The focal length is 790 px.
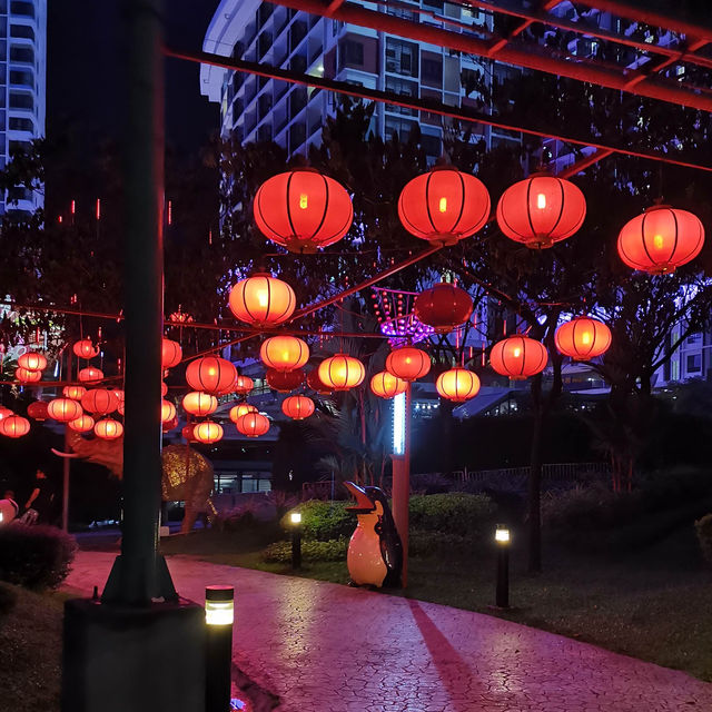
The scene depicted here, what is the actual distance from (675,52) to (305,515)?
13555 millimetres

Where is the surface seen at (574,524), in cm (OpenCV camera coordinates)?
(442, 341, 1605)

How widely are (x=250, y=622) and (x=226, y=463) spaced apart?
94.1 feet

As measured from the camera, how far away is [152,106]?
323cm

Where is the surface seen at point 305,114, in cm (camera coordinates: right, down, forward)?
(-421, -2011, 6600)

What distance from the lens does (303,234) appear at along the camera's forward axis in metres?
5.53

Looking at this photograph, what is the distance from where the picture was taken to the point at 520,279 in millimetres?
13211

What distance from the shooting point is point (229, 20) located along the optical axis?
71062 millimetres

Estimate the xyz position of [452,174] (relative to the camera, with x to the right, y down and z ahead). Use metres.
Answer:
(0.68, -1.28, 5.60)

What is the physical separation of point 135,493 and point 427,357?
741cm

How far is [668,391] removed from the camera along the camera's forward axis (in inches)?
1272

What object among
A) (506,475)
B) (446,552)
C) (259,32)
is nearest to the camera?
(446,552)

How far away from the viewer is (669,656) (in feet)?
22.9

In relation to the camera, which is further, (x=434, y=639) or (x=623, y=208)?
(x=623, y=208)

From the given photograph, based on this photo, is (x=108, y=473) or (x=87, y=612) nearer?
(x=87, y=612)

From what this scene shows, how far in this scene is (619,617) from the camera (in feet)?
27.9

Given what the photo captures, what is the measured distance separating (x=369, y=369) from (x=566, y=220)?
11.7m

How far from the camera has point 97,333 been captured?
62.4 ft

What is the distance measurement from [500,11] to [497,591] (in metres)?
7.39

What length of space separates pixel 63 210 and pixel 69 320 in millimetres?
2967

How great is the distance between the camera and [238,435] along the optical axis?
97.5 ft

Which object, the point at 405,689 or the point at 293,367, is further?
the point at 293,367

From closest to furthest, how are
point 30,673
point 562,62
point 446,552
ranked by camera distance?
1. point 562,62
2. point 30,673
3. point 446,552
